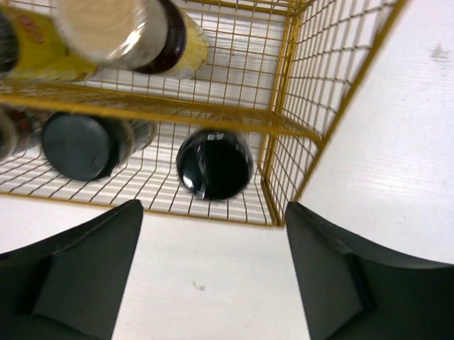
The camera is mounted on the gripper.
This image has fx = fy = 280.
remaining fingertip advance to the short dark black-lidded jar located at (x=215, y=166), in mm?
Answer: 13 millimeters
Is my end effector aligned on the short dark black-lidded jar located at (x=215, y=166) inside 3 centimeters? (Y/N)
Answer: Y
